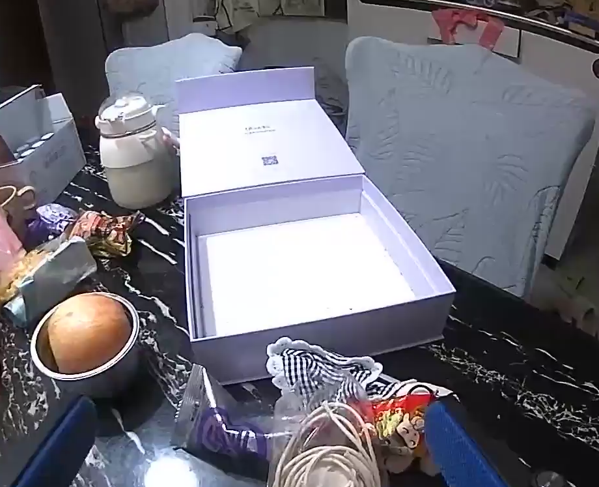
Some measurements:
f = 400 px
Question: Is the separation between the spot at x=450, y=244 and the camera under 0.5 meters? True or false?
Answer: false

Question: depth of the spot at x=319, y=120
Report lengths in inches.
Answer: It's about 22.7 inches away.

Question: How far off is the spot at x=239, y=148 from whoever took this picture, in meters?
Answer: Looks like 0.514 meters.

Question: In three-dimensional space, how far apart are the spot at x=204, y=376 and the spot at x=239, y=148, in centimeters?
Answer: They're about 33.4 centimeters apart.

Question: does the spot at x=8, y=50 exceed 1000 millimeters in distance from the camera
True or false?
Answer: true

